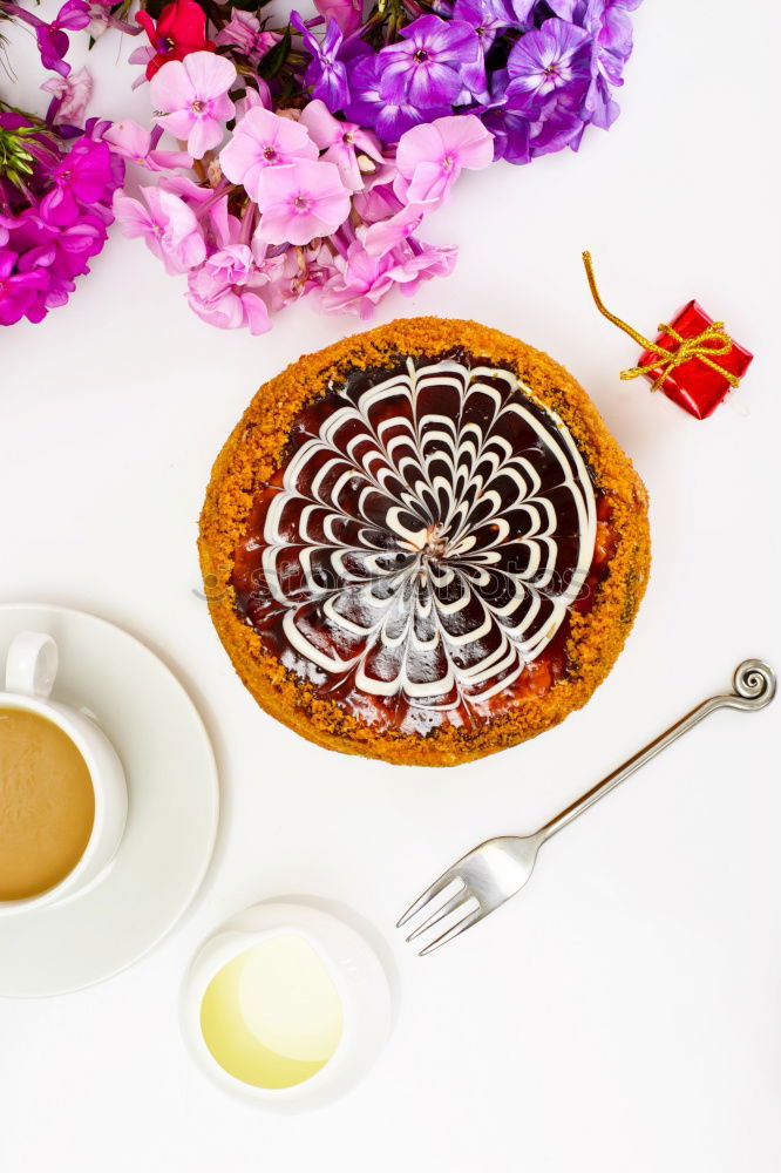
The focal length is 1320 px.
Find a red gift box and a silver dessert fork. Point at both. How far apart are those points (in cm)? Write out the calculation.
Red gift box: pixel (695, 371), depth ≈ 46.5 cm
Silver dessert fork: pixel (520, 853), depth ≈ 47.0 cm
Offset in the image plane ≈ 18.2 cm
Depth offset = 47.0 − 46.5 = 0.5 cm
Straight-line distance = √(offset in the image plane² + depth offset²) = √(18.2² + 0.5²) = 18.2 cm
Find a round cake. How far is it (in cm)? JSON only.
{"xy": [425, 543], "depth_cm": 42.0}
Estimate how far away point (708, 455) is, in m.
0.47
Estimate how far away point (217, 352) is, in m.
0.48
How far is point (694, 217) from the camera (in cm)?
46.5
